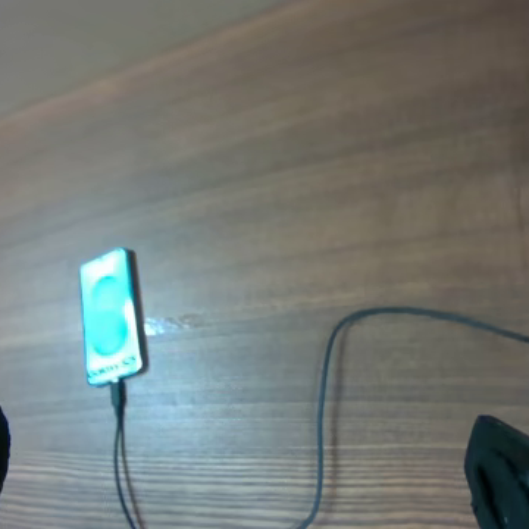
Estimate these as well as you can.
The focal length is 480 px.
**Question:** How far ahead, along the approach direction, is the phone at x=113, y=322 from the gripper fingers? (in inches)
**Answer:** 14.8 in.

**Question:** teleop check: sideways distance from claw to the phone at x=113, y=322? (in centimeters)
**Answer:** Left by 13.8 cm.

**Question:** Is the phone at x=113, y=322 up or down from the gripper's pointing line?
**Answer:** Down.

